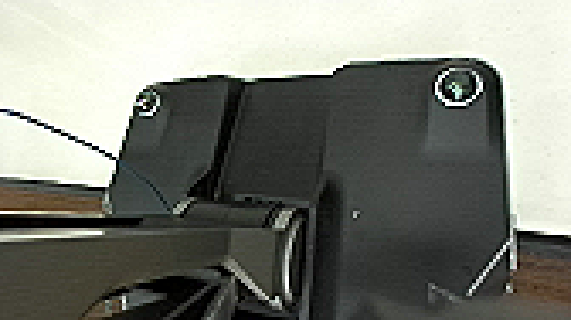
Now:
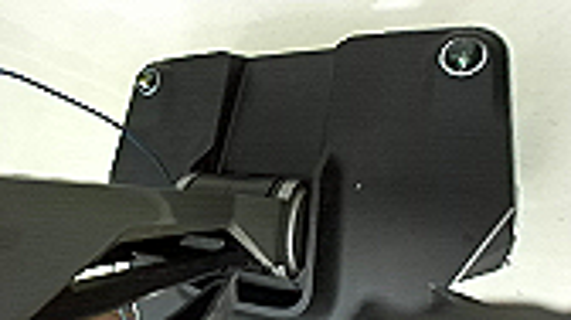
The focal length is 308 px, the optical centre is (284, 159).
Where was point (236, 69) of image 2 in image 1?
[235, 93]
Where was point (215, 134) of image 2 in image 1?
[213, 158]
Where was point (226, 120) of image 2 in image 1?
[224, 144]
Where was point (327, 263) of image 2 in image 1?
[324, 294]
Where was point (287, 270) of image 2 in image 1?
[283, 302]
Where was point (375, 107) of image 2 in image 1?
[372, 135]
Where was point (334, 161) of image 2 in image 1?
[331, 188]
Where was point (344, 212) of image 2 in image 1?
[342, 241]
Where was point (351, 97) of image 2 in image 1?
[349, 124]
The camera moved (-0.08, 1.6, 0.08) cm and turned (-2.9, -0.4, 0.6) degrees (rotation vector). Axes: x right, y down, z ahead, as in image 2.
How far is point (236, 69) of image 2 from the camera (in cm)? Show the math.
Same point in image 1: (235, 93)
Lens distortion: small
Without the rotation = (235, 93) rotated by (2.9, 0.4, -0.6) degrees = (236, 77)
Disparity in y = 77 - 69 = 8 px, too small to triangulate
Depth by eye ~ 56.3 cm
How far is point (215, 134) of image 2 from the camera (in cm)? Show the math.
Same point in image 1: (213, 158)
Lens distortion: small
Without the rotation = (213, 158) rotated by (2.9, 0.4, -0.6) degrees = (215, 143)
Disparity in y = 143 - 134 = 9 px, too small to triangulate
Depth by eye ~ 51.8 cm
